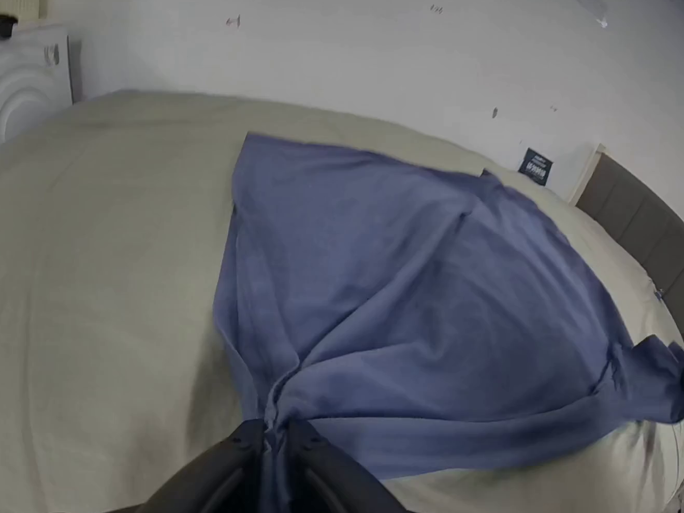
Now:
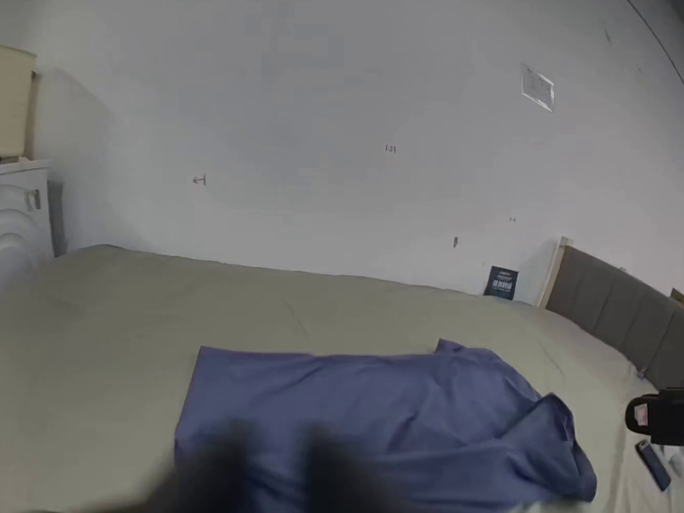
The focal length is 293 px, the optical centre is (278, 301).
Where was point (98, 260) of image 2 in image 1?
[123, 97]
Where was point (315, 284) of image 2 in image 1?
[354, 119]
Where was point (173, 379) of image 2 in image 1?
[220, 156]
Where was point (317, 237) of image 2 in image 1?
[355, 82]
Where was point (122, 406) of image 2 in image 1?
[166, 173]
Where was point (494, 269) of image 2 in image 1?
[530, 152]
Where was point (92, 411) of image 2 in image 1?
[131, 180]
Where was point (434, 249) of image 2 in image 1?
[472, 115]
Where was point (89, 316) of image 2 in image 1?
[121, 126]
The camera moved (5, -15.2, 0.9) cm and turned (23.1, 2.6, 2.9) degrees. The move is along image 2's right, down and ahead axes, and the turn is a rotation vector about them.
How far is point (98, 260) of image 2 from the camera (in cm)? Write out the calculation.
In image 1: (123, 97)
Lens distortion: too large to triangulate
Depth by eye ≈ 81.0 cm
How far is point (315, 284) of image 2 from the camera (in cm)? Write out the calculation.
In image 1: (354, 119)
Lens distortion: too large to triangulate
Depth by eye ≈ 85.6 cm
